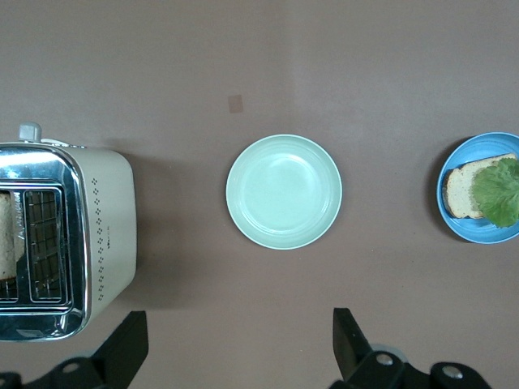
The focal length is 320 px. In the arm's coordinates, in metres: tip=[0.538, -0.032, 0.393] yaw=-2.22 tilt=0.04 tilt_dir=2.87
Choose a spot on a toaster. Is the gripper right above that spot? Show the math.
Toaster: at (69, 220)
Spot straight below the gripper: (252, 204)
Error right in the image ≈ -0.218 m
Error up in the image ≈ 0.011 m, ignoring height (the point only appears below the landing spot because of the viewpoint)
Image right, in the arm's axes = (cos(yaw), sin(yaw)) = (cos(-2.22), sin(-2.22)) = (-0.605, -0.797)
Image up, in the arm's axes = (-sin(yaw), cos(yaw)) = (0.797, -0.605)
Move = error right * image right + error up * image up = -0.218 * (-0.605, -0.797) + 0.011 * (0.797, -0.605) = (0.141, 0.167) m
Goal = tip + move = (0.538, -0.032) + (0.141, 0.167) = (0.679, 0.135) m
Distance to move = sqrt(0.141^2 + 0.167^2) = 0.219 m
Lined up (within 0.02 m)? 0.219 >= 0.02, so no
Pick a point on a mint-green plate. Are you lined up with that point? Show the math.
Mint-green plate: at (284, 194)
Spot straight below the gripper: (252, 204)
Error right in the image ≈ 0.055 m
Error up in the image ≈ 0.018 m
Image right, in the arm's axes = (cos(yaw), sin(yaw)) = (cos(-2.22), sin(-2.22)) = (-0.605, -0.797)
Image up, in the arm's axes = (-sin(yaw), cos(yaw)) = (0.797, -0.605)
Move = error right * image right + error up * image up = 0.055 * (-0.605, -0.797) + 0.018 * (0.797, -0.605) = (-0.019, -0.055) m
Goal = tip + move = (0.538, -0.032) + (-0.019, -0.055) = (0.519, -0.087) m
Distance to move = sqrt((-0.019)^2 + (-0.055)^2) = 0.058 m
Lined up (within 0.02 m)? 0.058 >= 0.02, so no
